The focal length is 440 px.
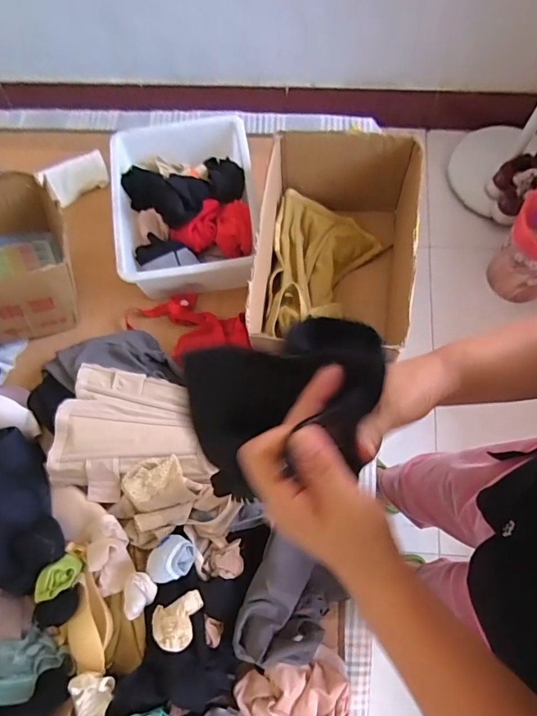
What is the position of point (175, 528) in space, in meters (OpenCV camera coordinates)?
(-0.162, 0.302, 0.700)

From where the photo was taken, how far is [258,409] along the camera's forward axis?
0.989 ft

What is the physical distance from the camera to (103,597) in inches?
25.20

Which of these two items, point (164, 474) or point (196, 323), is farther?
point (196, 323)

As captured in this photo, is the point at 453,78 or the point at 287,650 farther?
the point at 453,78

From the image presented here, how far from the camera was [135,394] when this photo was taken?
79.0 cm

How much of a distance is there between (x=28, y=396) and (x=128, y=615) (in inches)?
18.02

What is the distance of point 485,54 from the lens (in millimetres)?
1567

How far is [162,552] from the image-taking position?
660 mm

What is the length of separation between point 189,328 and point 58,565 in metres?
0.517

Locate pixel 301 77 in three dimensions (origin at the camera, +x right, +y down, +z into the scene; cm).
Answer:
(9.5, -85.3, 169.0)

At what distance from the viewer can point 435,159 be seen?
5.702 ft

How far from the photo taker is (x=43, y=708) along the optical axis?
0.584 metres

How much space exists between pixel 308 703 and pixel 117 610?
34.3cm

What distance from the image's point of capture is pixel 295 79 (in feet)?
5.574

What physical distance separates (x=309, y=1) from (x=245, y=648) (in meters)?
1.636

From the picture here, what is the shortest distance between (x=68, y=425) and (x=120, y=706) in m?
0.444

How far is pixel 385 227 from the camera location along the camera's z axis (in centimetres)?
100.6

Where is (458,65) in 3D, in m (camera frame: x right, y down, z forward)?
(0.564, -0.832, 1.607)

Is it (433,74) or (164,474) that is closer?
(164,474)

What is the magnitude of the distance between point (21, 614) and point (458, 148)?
181.9cm

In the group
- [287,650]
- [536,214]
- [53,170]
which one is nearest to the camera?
[287,650]

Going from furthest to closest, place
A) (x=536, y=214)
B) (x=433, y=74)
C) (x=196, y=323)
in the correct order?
(x=433, y=74), (x=536, y=214), (x=196, y=323)
